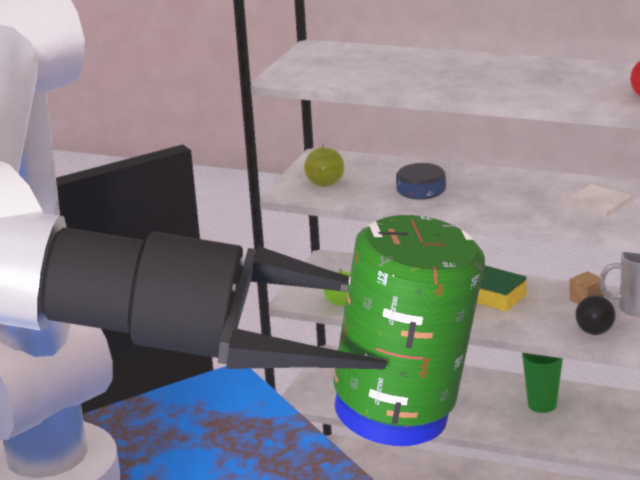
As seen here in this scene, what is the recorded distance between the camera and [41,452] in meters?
1.327

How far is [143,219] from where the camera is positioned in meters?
1.569

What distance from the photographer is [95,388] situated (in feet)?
4.363

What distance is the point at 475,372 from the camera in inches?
113.23

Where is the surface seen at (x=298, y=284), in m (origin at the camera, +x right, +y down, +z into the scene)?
(-0.014, 0.029, 0.983)

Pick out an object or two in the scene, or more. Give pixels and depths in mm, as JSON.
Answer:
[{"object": "jar", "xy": [407, 327], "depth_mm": 897}]

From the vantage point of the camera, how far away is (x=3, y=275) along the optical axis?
914 millimetres

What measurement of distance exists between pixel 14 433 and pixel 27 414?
0.023m

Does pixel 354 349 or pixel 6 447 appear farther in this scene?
pixel 6 447

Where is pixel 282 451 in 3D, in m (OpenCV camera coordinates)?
(-0.035, 0.196, 1.415)

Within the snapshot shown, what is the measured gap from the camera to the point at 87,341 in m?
1.313

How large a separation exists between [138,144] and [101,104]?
159mm

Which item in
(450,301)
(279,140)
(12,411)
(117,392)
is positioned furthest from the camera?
(279,140)

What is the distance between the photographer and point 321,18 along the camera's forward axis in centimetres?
408.0

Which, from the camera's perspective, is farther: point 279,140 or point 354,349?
point 279,140

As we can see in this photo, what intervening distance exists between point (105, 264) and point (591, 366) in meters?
2.499

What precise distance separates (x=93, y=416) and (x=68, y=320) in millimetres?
569

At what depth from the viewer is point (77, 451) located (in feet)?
4.424
